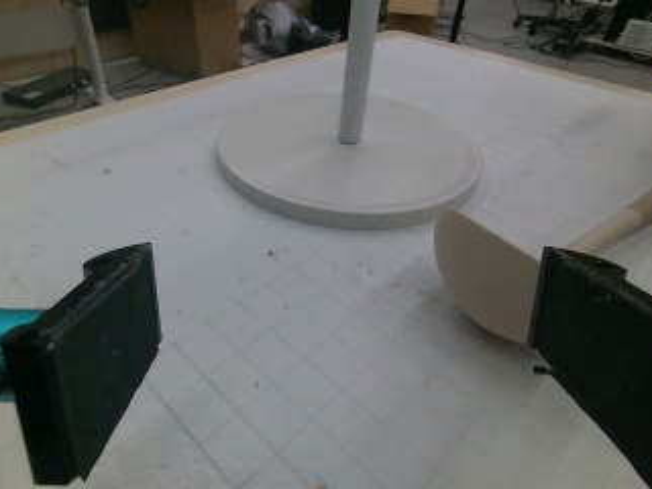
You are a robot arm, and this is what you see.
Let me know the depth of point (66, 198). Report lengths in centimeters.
About 29.1 centimeters.
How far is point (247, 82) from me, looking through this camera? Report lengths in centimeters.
About 48.3 centimeters.
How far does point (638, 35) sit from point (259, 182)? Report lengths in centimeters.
About 362.1 centimeters.
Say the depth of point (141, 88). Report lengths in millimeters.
About 2064 millimeters.
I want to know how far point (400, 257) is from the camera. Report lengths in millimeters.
About 270 millimeters.
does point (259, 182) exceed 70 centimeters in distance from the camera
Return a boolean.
False
